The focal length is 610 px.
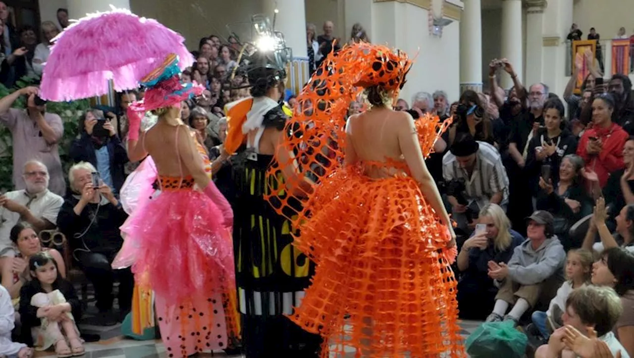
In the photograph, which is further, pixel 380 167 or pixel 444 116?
pixel 444 116

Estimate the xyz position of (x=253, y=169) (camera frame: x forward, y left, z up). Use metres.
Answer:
(3.28, 0.34, 0.05)

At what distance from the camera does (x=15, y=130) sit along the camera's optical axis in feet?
17.6

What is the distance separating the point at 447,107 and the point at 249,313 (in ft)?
17.1

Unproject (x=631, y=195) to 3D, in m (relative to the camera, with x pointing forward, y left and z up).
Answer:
(4.26, -2.18, -0.12)

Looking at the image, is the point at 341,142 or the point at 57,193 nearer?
the point at 341,142

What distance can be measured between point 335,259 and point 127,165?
10.7 feet

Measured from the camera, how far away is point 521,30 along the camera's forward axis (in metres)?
18.1

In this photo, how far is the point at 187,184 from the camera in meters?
3.61

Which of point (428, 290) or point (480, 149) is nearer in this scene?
point (428, 290)

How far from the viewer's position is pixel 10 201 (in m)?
4.82

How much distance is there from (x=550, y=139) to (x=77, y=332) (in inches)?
159

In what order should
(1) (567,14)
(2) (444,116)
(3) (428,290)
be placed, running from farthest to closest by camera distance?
(1) (567,14)
(2) (444,116)
(3) (428,290)

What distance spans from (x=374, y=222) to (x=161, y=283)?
145 cm

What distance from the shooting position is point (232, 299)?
3.77 m

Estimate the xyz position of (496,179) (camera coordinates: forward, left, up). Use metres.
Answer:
(4.83, -1.41, -0.01)

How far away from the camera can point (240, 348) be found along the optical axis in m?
3.97

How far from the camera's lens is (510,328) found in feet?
12.1

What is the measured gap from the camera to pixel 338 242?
2.92m

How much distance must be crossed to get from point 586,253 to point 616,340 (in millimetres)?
908

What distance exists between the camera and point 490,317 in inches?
167

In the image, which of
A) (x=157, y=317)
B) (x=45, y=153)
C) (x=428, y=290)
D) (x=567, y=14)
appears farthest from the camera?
(x=567, y=14)

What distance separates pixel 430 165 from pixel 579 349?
2933 millimetres
